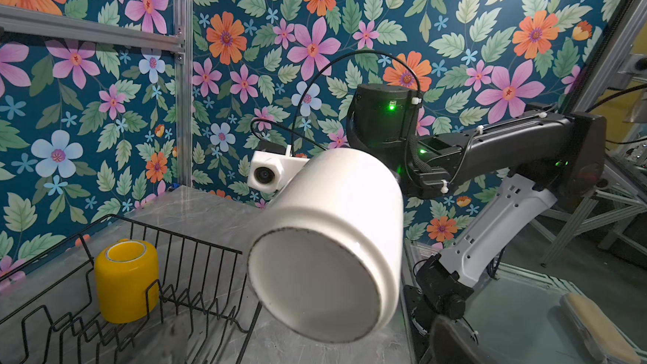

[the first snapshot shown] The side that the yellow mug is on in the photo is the left.
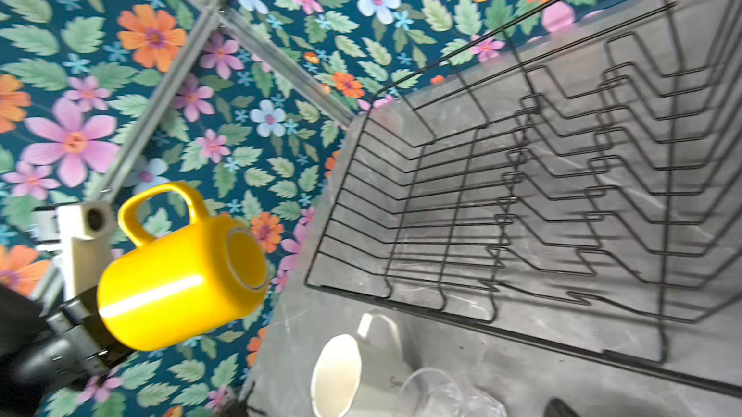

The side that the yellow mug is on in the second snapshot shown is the left.
